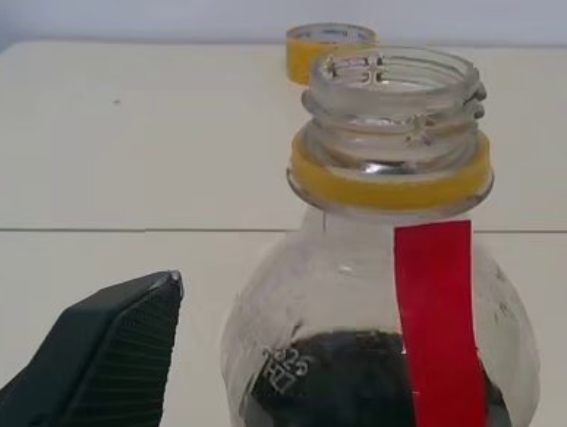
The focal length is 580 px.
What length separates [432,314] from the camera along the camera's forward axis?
8.8 centimetres

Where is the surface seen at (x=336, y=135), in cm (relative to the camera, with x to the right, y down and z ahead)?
(0.8, -1.2, 8.8)

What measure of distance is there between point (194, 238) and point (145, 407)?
0.820 ft

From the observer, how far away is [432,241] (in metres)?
0.09

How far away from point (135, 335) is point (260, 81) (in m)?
0.50

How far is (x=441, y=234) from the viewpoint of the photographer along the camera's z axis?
0.280ft

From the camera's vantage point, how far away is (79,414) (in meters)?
0.07

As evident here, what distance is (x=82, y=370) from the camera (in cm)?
6.8

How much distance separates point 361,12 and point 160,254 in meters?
0.43

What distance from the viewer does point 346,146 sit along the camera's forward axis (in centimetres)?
8.7

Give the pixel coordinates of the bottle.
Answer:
(377, 363)

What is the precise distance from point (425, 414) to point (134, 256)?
252 mm

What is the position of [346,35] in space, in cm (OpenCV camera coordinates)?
(6.3, -17.7, 57.9)

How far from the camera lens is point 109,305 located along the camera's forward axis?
80mm

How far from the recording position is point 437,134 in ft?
0.28
